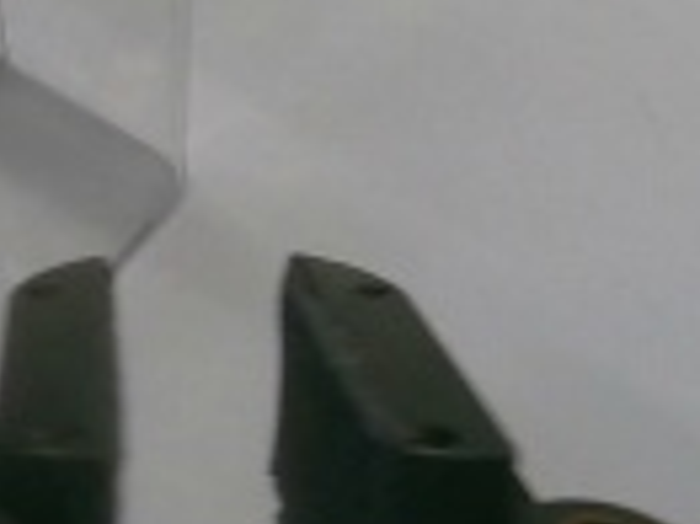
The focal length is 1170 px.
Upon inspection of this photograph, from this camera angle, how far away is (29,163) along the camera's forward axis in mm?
137

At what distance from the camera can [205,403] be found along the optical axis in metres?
0.170

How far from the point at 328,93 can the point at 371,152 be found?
14 mm

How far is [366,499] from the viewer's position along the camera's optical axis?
80 millimetres

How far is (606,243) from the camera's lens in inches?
7.66

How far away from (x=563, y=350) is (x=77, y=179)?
3.06 inches

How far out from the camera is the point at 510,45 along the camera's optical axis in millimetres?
214

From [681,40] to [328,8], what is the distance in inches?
2.39

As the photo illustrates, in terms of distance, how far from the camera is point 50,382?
0.277 feet

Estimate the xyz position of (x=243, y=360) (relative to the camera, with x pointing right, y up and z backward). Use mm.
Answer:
(-16, -15, -175)

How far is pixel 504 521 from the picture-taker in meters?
0.077

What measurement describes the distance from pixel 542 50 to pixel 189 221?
7.1 cm

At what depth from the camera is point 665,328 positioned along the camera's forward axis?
18.8cm

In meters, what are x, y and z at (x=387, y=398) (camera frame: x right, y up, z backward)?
(0.002, -0.009, -0.082)

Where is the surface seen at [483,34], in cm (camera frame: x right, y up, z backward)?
(2.2, 4.0, -21.5)

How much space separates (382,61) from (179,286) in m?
0.057

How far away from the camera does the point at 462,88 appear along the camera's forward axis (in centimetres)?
20.8
